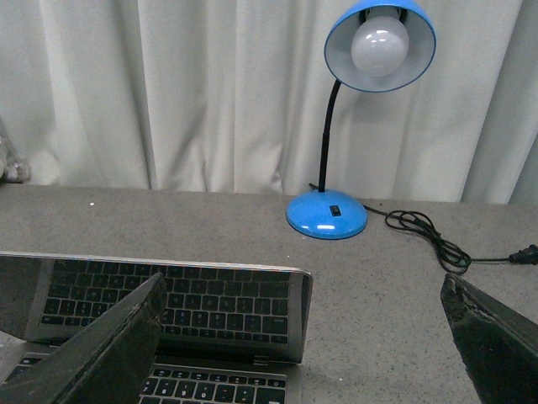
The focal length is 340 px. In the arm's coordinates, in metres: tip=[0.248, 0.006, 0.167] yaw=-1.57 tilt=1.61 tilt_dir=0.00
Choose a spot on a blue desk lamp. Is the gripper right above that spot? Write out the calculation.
Blue desk lamp: pixel (380, 43)
Spot straight below the gripper: below the image
Offset right in the image ≈ 0.107 m
Offset up in the image ≈ 0.305 m
Image right, in the arm's axes = (cos(yaw), sin(yaw)) = (cos(-1.57), sin(-1.57)) = (0.001, -1.000)
Image up, in the arm's axes = (-sin(yaw), cos(yaw)) = (1.000, 0.001)
Move = offset right × image right + offset up × image up = 0.107 × (0.001, -1.000) + 0.305 × (1.000, 0.001) = (0.305, -0.107) m
New position = tip + move = (0.248, 0.006) + (0.305, -0.107) = (0.553, -0.101) m
Length of the move = √(0.305² + (-0.107)²) = 0.323 m
Lined up (within 0.02 m)? 0.323 ≥ 0.02, so no
